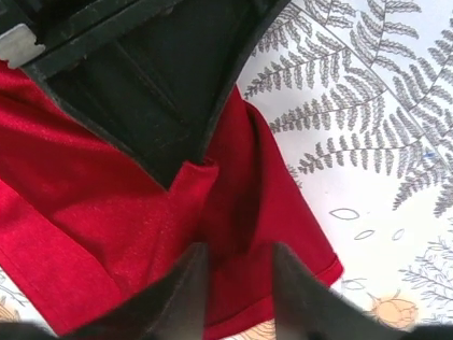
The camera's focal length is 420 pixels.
What is the distance that the fingertips are from the red cloth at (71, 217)? (Unit: m)
Answer:
about 0.082 meters
